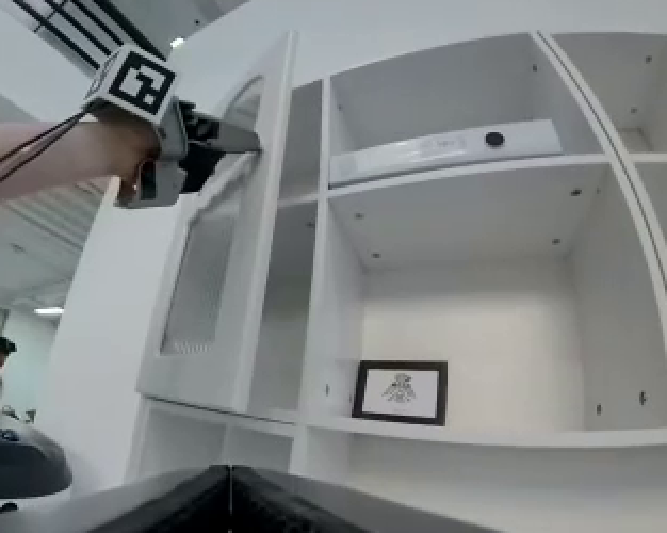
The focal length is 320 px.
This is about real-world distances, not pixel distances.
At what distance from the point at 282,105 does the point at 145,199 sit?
8.51 inches

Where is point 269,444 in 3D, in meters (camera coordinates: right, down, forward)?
(-0.110, 0.342, 0.554)

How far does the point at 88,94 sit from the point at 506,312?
66.3 cm

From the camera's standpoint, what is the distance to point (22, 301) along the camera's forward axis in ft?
12.545

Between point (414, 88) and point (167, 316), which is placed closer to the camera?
point (167, 316)

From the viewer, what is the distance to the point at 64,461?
0.543m

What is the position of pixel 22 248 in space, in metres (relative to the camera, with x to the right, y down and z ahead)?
(-3.262, -0.306, 2.425)

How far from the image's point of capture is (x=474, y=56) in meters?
0.568

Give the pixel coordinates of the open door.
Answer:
(207,241)

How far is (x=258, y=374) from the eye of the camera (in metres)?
0.627

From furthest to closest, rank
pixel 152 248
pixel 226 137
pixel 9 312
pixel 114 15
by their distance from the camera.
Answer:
pixel 9 312
pixel 114 15
pixel 152 248
pixel 226 137

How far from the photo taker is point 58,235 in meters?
2.256

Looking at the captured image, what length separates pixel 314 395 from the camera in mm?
357

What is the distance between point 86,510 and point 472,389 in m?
0.555

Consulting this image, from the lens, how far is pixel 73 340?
952 mm

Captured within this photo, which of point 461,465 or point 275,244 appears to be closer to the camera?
point 461,465

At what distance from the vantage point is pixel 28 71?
3.219 feet

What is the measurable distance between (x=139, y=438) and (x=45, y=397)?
0.990 meters
